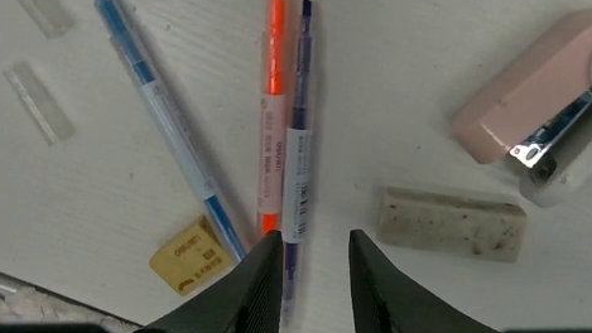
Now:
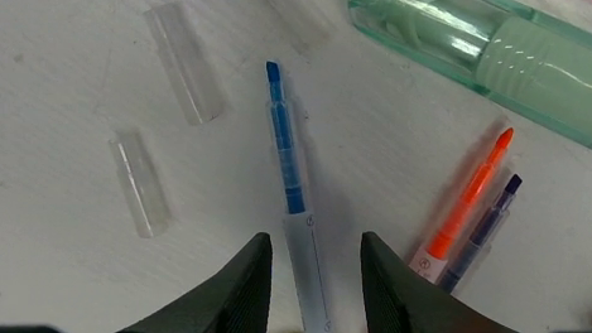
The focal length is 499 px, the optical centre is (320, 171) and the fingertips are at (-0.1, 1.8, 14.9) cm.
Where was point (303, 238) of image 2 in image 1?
[159, 106]
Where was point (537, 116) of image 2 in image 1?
out of view
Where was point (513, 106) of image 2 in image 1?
out of view
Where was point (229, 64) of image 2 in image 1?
out of view
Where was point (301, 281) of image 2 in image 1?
[174, 149]
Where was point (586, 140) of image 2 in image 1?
out of view
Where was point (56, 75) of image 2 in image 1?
out of view
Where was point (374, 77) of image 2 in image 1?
out of view
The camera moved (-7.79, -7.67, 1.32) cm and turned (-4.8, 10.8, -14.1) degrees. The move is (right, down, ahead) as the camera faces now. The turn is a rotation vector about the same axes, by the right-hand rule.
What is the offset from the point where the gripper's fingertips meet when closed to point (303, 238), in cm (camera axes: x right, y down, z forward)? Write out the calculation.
In image 1: (159, 106)
Lens distortion: small
Without the rotation = (159, 106) rotated by (4.8, -10.8, 14.1) degrees = (73, 2)
Disparity in y = 2 - 238 = -236 px
Pixels from centre = 2 - 171 = -169 px
Depth = (focal length · move down - pixels from centre · move ahead) / disparity = (499 · (-7.67) - (-169) · 1.32) / (-236) = (-3827.33 - (-223.08)) / (-236) = -3604.25 / (-236) = 15.3 cm
Right of the camera = (x - centre x) · depth / focal length = (303 - 320) · 15.3 / 499 = -0.5 cm
Down from the camera = (y - centre y) · depth / focal length = (238 - 171) · 15.3 / 499 = 2.1 cm
From the fingertips = (right, down, depth) - fingertips = (-0.5, 2.1, 15.3) - (-0.1, 1.8, 14.9) = (-0.4, 0.3, 0.4) cm
If I closed now, would that point be between the fingertips? yes
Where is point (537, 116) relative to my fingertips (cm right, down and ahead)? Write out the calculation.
In image 1: out of view, so can't triangulate
Depth ≈ 13.1 cm
Right of the camera = (x - centre x) · depth / focal length = (537 - 320) · 13.1 / 499 = 5.7 cm
Down from the camera = (y - centre y) · depth / focal length = (116 - 171) · 13.1 / 499 = -1.4 cm
From the fingertips = (right, down, depth) - fingertips = (5.7, -1.4, 13.1) - (-0.1, 1.8, 14.9) = (5.8, -3.2, -1.8) cm
If I closed now, would that point be between the fingertips? no
